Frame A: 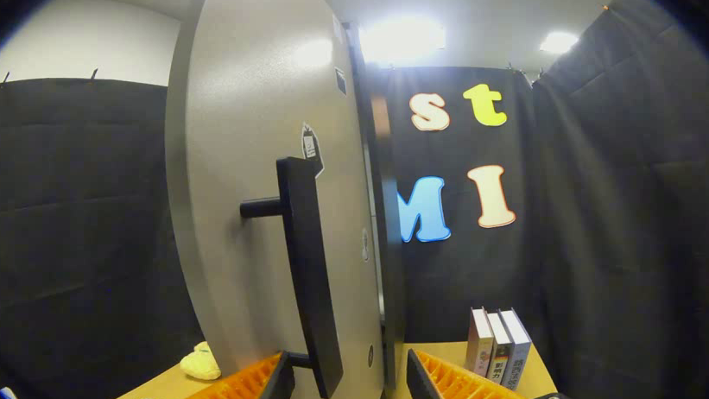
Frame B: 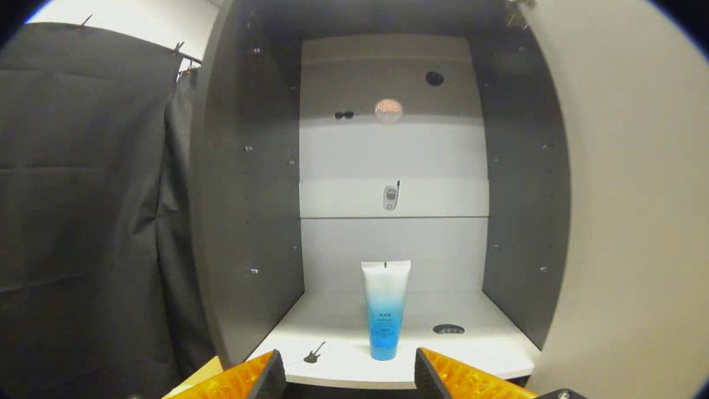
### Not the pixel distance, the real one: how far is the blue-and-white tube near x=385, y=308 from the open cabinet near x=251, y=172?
Looks like 23.5 cm.

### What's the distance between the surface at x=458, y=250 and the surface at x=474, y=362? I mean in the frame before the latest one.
Approximately 67.8 cm.

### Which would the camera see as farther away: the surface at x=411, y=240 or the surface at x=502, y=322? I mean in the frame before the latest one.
Farther: the surface at x=411, y=240

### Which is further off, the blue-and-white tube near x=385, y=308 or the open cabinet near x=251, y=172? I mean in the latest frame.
The open cabinet.

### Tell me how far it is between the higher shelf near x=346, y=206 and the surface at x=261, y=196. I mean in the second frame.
Roughly 17.7 cm.

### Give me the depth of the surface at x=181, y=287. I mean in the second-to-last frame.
Close to 102.9 cm.

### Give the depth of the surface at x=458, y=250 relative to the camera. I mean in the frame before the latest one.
I'd say 111.2 cm.

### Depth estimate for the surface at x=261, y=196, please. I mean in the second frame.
It's 34.9 cm away.

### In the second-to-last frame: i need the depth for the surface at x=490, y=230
Maybe 110.8 cm.

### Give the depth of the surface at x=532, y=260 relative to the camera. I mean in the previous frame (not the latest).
Maybe 104.2 cm.

